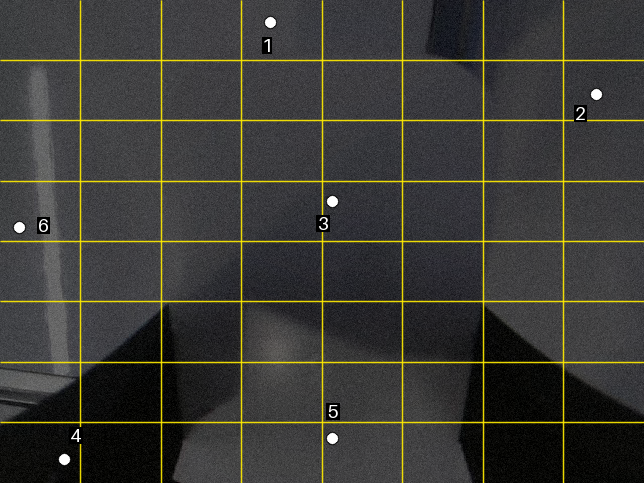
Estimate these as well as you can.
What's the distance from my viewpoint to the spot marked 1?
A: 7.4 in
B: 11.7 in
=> A
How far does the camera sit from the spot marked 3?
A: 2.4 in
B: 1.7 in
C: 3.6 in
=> C
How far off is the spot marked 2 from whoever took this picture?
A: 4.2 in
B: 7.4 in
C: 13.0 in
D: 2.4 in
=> B
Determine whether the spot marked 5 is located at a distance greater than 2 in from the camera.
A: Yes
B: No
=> A
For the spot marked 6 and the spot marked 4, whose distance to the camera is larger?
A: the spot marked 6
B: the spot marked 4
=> A
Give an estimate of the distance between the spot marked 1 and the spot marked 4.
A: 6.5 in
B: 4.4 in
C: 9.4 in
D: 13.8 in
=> A
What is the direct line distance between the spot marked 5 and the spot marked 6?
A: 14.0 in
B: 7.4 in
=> B
